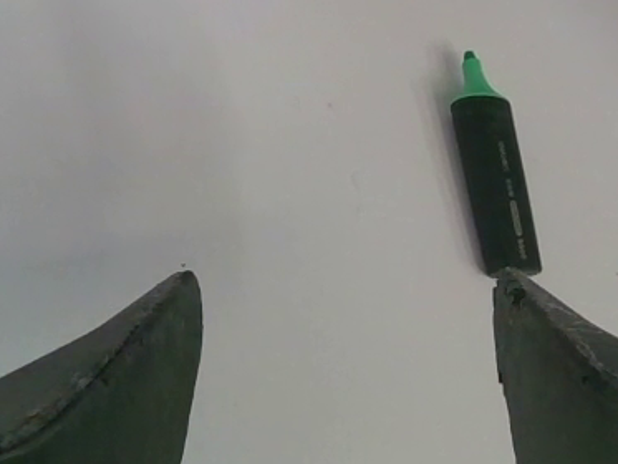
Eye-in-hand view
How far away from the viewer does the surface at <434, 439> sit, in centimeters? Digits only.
24

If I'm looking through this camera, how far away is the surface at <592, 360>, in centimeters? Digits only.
9

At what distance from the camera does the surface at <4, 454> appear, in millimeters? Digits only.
68

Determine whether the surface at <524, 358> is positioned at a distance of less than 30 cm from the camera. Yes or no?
yes

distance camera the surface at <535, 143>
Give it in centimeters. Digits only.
31

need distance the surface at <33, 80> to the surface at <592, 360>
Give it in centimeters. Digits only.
20

